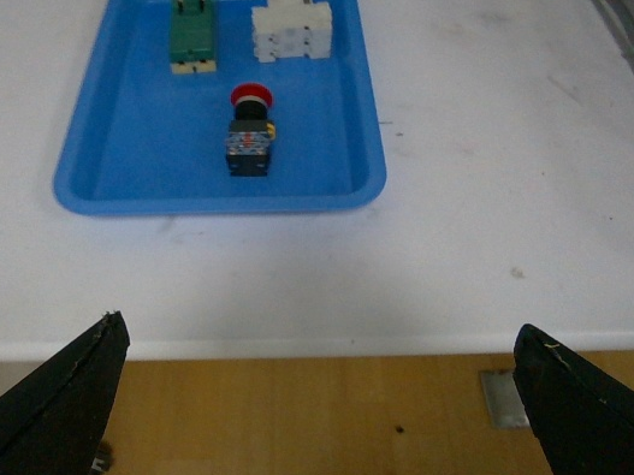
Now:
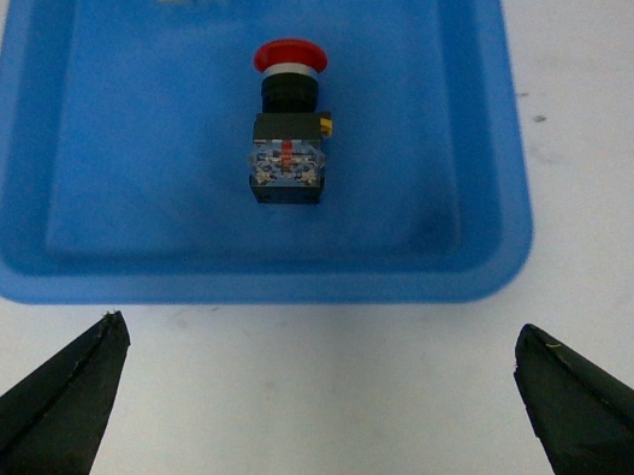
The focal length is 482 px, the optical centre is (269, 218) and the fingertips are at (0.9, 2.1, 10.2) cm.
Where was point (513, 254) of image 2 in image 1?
[376, 183]
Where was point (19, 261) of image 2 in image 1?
[82, 194]
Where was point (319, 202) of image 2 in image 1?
[267, 174]
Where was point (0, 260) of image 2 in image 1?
[71, 192]
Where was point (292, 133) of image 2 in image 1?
[251, 128]
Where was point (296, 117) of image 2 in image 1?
[254, 121]
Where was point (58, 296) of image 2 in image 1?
[105, 209]
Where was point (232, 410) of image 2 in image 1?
[210, 289]
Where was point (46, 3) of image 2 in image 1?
[109, 66]
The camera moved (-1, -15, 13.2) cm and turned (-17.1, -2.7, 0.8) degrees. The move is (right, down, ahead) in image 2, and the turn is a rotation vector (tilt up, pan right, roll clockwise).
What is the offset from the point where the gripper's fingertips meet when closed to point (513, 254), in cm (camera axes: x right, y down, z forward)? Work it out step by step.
In image 1: (376, 183)
Lens distortion: small
Corrected for the turn = (376, 183) rotated by (17.1, 2.7, -0.8) degrees = (407, 27)
Shift in y = 27 − 254 = -227 px
Pixels from centre = 27 − 218 = -191 px
Depth = (focal length × move down − pixels from centre × move ahead) ÷ shift = (482 × (-15) − (-191) × 13.2) ÷ (-227) = (-7230 − (-2521.2)) ÷ (-227) = -4708.8 ÷ (-227) = 20.7 cm
Right of the camera = (x − centre x) × depth ÷ focal length = (513 − 269) × 20.7 ÷ 482 = 10.5 cm
Down from the camera = (y − centre y) × depth ÷ focal length = (254 − 218) × 20.7 ÷ 482 = 1.5 cm
From the fingertips = (right, down, depth) − fingertips = (10.5, 1.5, 20.7) − (0.9, 2.1, 10.2) = (9.6, -0.6, 10.5) cm
Would closing now pinch that exact spot? no
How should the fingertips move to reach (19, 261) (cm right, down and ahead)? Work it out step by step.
In image 1: (82, 194)
Lens distortion: small
Corrected for the turn = (82, 194) rotated by (17.1, 2.7, -0.8) degrees = (96, 47)
Shift in y = 47 − 261 = -214 px
Pixels from centre = 47 − 218 = -171 px
Depth = (focal length × move down − pixels from centre × move ahead) ÷ shift = (482 × (-15) − (-171) × 13.2) ÷ (-214) = (-7230 − (-2257.2)) ÷ (-214) = -4972.8 ÷ (-214) = 23.2 cm
Right of the camera = (x − centre x) × depth ÷ focal length = (19 − 269) × 23.2 ÷ 482 = -12.0 cm
Down from the camera = (y − centre y) × depth ÷ focal length = (261 − 218) × 23.2 ÷ 482 = 2.1 cm
From the fingertips = (right, down, depth) − fingertips = (-12.0, 2.1, 23.2) − (0.9, 2.1, 10.2) = (-12.9, 0.0, 13.0) cm
Would closing now pinch that exact spot? no
